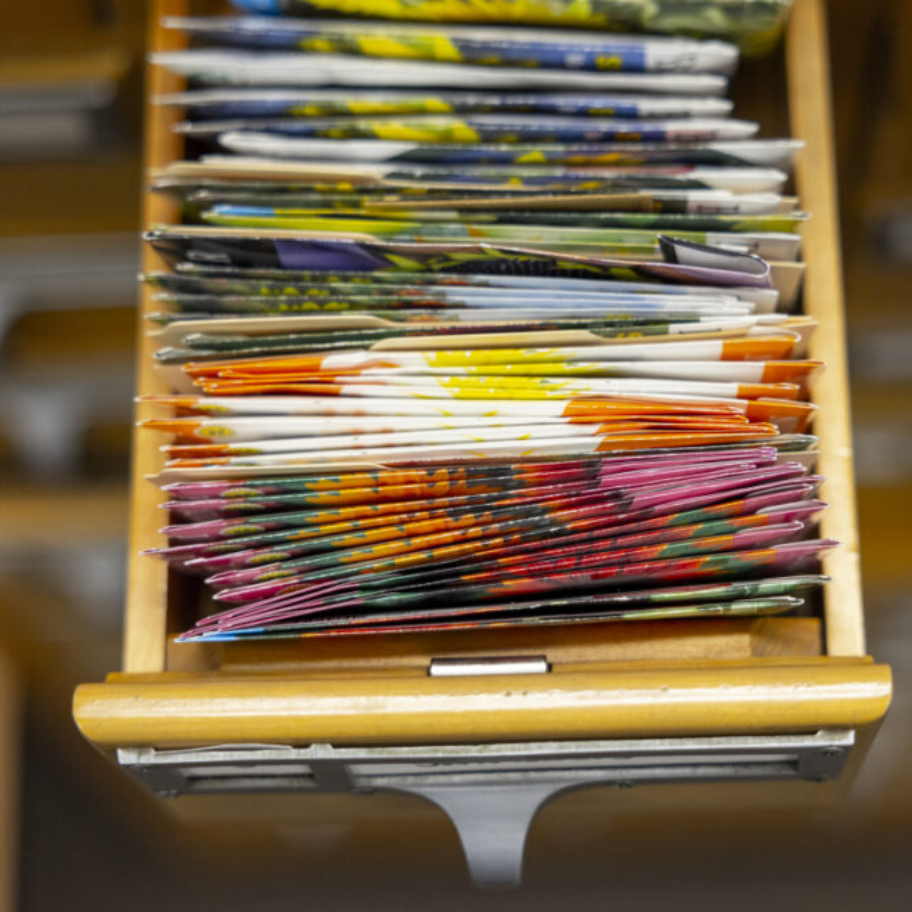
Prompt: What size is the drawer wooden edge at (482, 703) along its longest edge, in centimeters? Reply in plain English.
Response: Approximately 14.9 centimeters.

